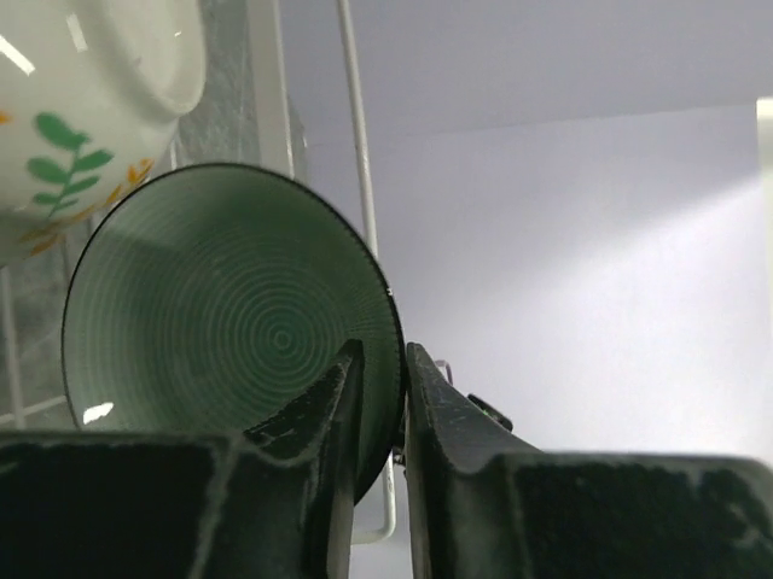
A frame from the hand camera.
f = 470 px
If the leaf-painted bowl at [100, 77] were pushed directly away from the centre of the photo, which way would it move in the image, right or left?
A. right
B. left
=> B
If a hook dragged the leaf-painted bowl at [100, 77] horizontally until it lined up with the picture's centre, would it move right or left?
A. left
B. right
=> B
